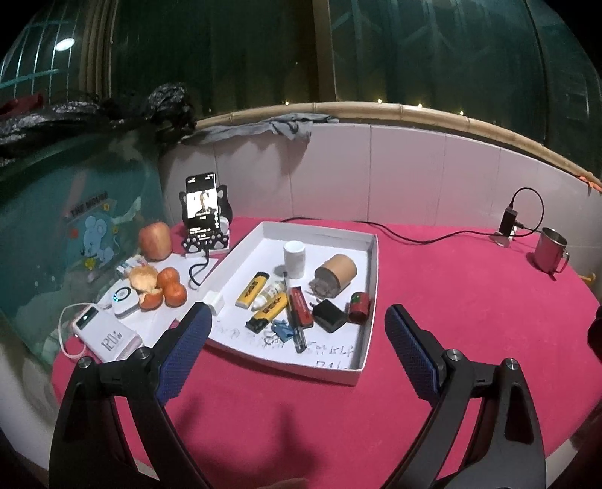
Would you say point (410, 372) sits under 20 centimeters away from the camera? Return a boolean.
True

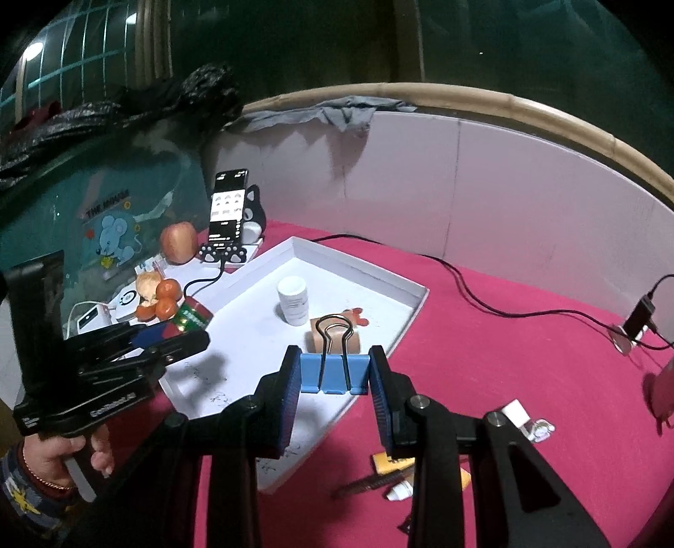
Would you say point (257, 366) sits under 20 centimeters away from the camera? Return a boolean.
False

